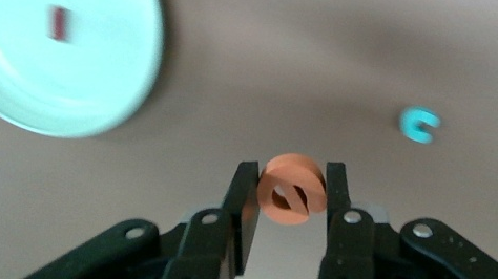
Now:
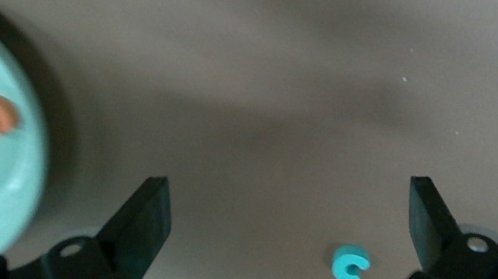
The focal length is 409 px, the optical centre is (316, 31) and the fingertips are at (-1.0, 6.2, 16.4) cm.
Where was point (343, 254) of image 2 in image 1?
[411, 110]
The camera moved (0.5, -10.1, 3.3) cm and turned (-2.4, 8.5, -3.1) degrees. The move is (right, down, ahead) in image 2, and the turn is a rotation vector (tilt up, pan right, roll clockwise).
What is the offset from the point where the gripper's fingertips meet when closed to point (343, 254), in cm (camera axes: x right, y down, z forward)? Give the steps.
Same point in image 1: (411, 110)
Lens distortion: small
With the camera's turn undone = (411, 110) rotated by (2.4, -8.5, 3.1) degrees = (345, 94)
Disparity in y = 94 - 254 = -160 px
Pixels from centre = 94 - 31 = 63 px
Depth = (focal length * move down - pixels from centre * move ahead) / disparity = (409 * (-10.1) - 63 * 3.3) / (-160) = (-4130.9 - 207.9) / (-160) = -4338.8 / (-160) = 27.1 cm
Right of the camera = (x - centre x) * depth / focal length = (343 - 316) * 27.1 / 409 = 1.8 cm
Down from the camera = (y - centre y) * depth / focal length = (254 - 31) * 27.1 / 409 = 14.8 cm
Offset = (right, down, depth) - fingertips = (1.8, 14.8, 27.1) - (-1.0, 6.2, 16.4) = (2.8, 8.6, 10.7) cm
Between the fingers? no
